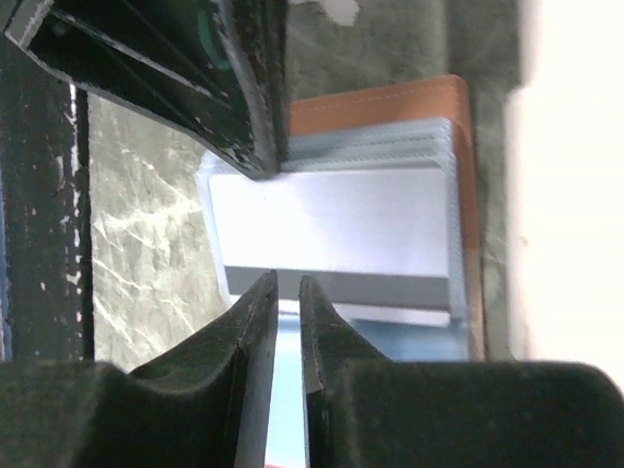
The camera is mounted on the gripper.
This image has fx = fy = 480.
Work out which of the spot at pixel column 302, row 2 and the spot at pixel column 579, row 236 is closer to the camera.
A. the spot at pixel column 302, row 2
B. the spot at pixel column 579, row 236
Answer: B. the spot at pixel column 579, row 236
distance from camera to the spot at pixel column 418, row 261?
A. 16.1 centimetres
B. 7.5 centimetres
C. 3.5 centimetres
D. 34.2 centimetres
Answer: A. 16.1 centimetres
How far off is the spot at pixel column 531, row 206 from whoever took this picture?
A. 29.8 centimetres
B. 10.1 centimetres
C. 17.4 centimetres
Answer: B. 10.1 centimetres
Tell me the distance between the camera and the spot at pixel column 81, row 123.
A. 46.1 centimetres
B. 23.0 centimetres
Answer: B. 23.0 centimetres
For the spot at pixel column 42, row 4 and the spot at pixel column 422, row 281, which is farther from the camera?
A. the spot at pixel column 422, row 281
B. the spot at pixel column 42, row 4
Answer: A. the spot at pixel column 422, row 281
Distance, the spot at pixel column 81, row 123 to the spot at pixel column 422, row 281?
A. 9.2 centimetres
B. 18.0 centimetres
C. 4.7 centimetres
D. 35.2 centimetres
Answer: B. 18.0 centimetres
